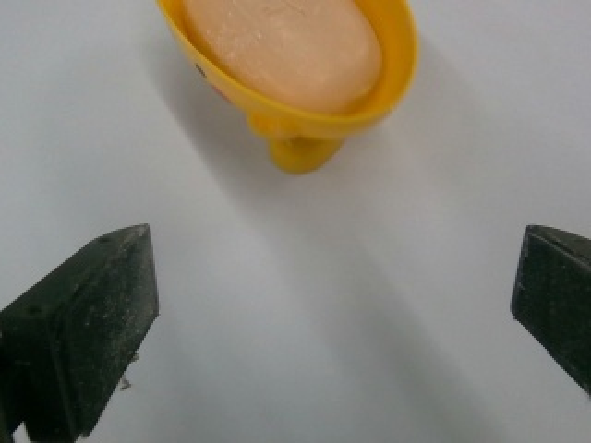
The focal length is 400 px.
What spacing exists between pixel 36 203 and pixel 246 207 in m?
0.096

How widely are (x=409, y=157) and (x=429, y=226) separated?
0.106 feet

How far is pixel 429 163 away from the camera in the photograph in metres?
0.172

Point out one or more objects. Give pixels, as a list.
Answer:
- peach soap bar (281, 43)
- yellow dish (392, 71)

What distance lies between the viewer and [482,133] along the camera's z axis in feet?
0.574

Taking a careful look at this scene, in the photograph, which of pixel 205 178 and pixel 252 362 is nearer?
pixel 252 362

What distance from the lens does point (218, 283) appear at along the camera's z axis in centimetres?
16.0

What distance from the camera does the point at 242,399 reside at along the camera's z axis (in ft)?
0.469

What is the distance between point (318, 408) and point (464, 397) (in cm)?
5.1

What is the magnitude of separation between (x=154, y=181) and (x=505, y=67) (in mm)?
171

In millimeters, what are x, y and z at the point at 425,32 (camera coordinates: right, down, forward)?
(66, -95, 200)

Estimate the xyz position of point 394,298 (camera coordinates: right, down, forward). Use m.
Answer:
(0.038, 0.029, 0.152)

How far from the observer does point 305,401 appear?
141 millimetres

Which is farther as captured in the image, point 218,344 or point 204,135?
point 204,135

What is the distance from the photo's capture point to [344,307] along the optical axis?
15.2cm

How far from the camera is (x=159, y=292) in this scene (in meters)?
0.160

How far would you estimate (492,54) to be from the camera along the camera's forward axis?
0.191 m
